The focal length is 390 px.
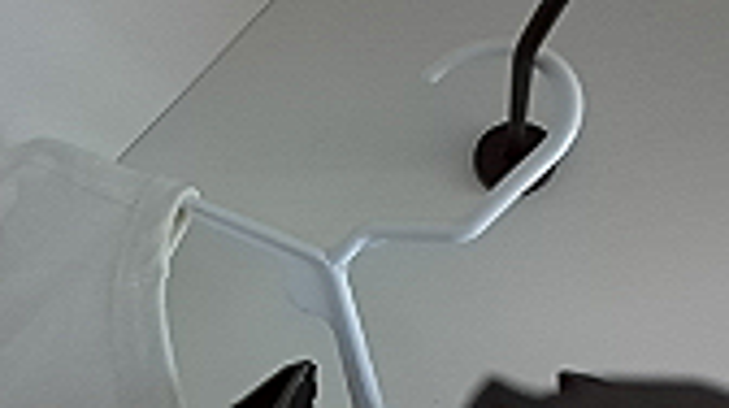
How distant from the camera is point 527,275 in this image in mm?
221

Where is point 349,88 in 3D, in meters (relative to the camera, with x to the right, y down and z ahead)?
(-0.007, -0.091, 0.281)

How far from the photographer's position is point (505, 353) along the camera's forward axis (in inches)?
8.38

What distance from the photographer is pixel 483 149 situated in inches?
9.34

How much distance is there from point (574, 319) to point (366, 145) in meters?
0.162

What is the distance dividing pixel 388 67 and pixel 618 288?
20.1 centimetres

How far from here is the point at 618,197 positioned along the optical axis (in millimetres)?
222

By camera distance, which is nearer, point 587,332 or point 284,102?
point 587,332

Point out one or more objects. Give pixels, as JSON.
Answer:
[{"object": "peg", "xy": [509, 154]}]

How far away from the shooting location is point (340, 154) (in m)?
0.266

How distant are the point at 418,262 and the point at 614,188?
0.394 ft

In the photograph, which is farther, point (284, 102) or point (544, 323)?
point (284, 102)

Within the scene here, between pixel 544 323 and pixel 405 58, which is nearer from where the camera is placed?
pixel 544 323

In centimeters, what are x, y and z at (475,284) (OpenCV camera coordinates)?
(6.7, 4.0, 22.5)

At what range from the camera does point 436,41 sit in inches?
10.77

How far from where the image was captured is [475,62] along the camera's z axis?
264 millimetres

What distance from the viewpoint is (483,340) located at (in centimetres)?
21.7

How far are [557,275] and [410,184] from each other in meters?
0.101
